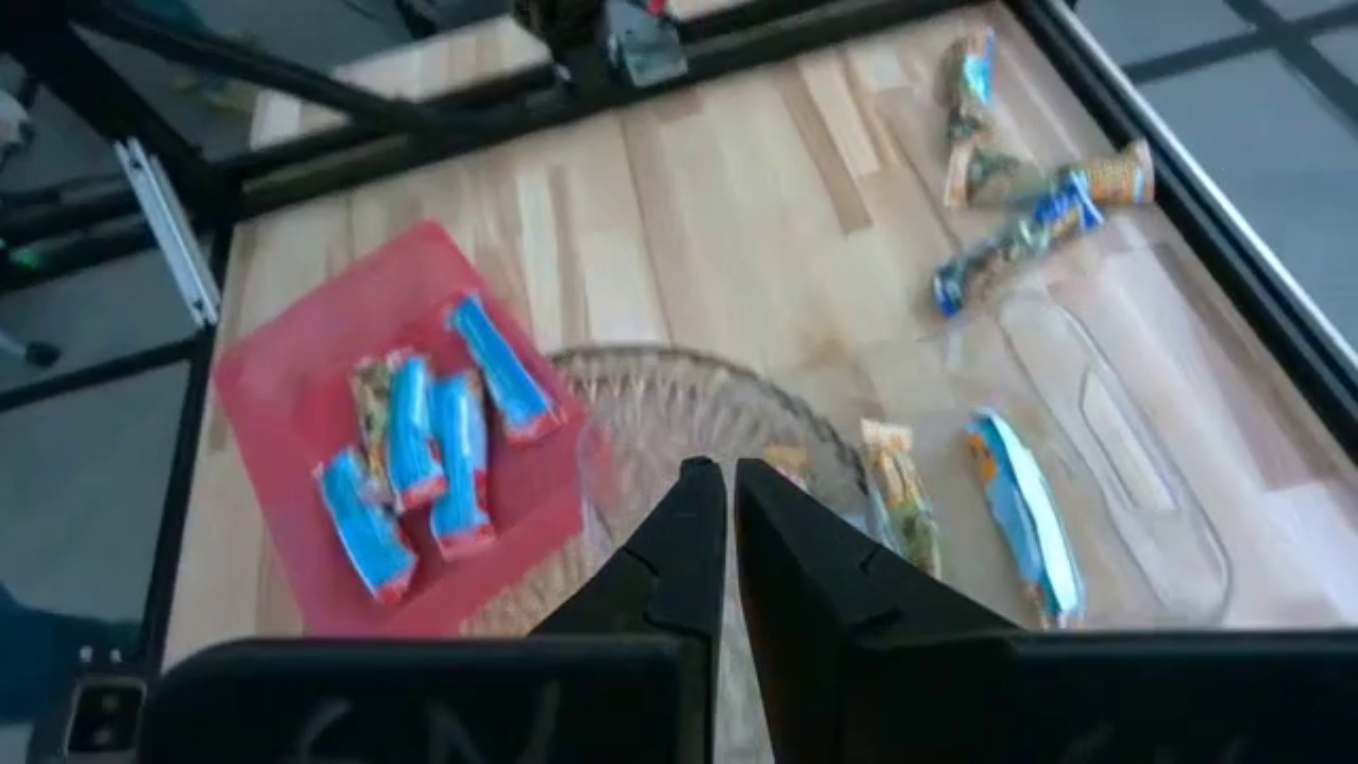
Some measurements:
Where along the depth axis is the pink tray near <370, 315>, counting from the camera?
51.8 cm

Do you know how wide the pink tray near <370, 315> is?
18.8 cm

